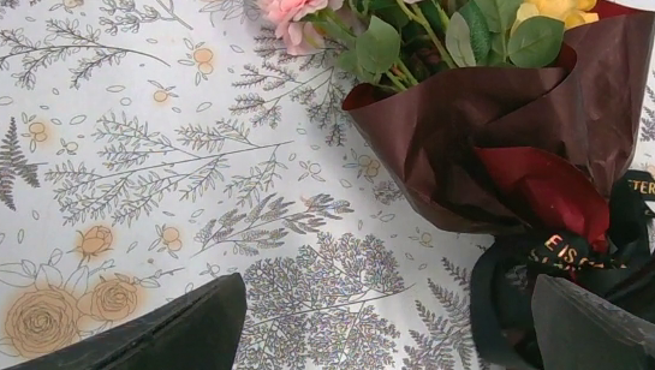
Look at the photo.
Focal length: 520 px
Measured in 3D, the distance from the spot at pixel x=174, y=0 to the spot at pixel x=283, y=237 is 190mm.
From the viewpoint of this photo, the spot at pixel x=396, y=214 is 373mm away.
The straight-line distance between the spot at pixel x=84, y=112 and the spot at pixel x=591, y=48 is 340mm.
